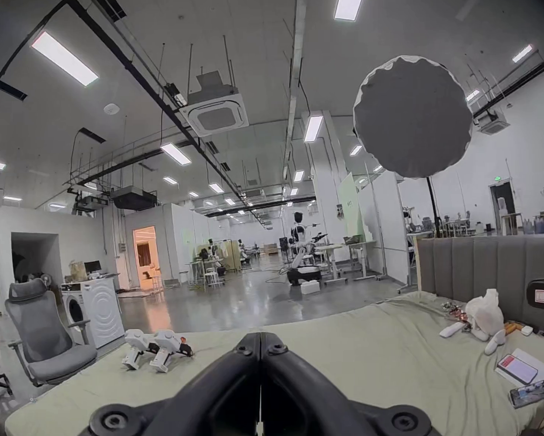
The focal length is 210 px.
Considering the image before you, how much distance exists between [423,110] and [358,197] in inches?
137.42

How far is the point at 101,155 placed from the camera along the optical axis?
5702 millimetres

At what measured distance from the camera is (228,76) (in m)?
4.52

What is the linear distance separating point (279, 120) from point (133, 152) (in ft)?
16.51

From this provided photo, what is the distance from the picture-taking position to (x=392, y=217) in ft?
9.64

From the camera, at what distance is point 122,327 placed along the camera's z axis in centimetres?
207.8

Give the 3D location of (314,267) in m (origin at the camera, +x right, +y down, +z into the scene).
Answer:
(0.904, 1.028, 4.271)

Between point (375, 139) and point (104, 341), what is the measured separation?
341.5cm

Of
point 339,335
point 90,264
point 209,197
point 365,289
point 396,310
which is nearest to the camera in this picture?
point 339,335

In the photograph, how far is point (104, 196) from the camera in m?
6.08

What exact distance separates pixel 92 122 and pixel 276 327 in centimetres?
706.7

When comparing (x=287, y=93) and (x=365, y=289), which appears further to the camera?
(x=287, y=93)

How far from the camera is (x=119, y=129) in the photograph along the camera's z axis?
4.98 meters

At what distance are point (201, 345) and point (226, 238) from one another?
6.75 meters

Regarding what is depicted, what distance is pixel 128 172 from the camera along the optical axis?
641.2 cm

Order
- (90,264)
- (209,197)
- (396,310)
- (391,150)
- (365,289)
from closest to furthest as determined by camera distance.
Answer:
(396,310)
(391,150)
(365,289)
(90,264)
(209,197)

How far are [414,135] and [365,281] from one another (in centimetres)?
308.7

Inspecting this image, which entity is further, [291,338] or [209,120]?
[209,120]

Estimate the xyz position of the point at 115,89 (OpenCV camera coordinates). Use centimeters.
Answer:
(-371.2, -333.9, 360.7)

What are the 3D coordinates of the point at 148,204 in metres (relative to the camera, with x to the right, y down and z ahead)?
(-4.434, -0.600, 6.732)

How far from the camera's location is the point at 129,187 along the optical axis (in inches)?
225.60

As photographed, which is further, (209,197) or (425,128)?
(209,197)

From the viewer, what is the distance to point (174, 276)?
6.45m
